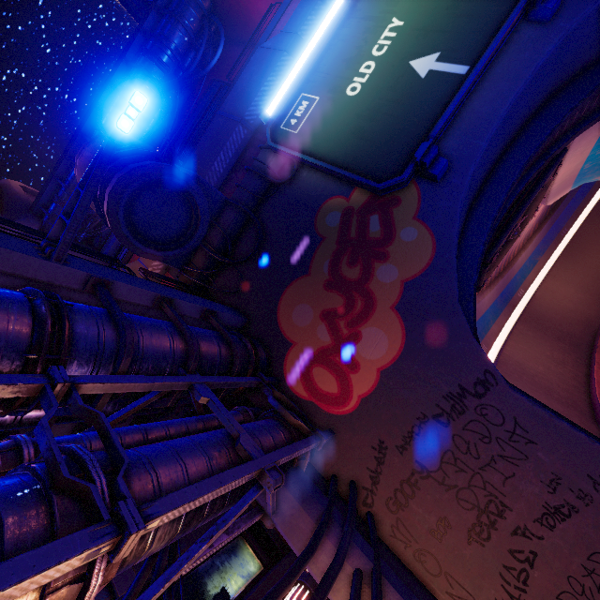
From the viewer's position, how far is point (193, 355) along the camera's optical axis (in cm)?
625

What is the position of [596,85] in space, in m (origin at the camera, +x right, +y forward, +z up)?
(9.33, 9.44, 6.74)

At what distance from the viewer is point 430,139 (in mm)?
7816

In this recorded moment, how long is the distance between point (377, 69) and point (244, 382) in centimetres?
1014

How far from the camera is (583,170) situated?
17.0 m

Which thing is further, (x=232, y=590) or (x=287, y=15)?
(x=287, y=15)

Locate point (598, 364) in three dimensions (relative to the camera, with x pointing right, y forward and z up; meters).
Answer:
(25.83, 25.95, -5.56)

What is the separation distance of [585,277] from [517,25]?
131 ft

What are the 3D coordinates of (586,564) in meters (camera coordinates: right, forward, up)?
(5.25, 5.50, -4.86)

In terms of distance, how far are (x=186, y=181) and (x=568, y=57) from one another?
37.9 ft

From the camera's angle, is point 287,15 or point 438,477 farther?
point 287,15

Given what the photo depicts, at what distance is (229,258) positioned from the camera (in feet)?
34.4

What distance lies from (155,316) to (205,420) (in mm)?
2763

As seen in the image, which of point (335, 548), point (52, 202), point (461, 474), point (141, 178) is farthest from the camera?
point (52, 202)

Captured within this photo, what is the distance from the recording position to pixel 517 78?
805cm

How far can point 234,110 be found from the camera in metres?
15.3

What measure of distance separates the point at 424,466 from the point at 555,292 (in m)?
39.0

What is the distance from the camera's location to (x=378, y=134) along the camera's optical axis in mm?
8789

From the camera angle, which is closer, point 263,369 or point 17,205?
point 263,369

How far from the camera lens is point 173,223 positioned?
8586 mm

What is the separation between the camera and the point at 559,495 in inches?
231

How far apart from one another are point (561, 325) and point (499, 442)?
33.3 meters

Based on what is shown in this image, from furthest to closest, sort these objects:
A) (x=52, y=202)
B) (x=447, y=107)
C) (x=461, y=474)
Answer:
(x=52, y=202)
(x=447, y=107)
(x=461, y=474)
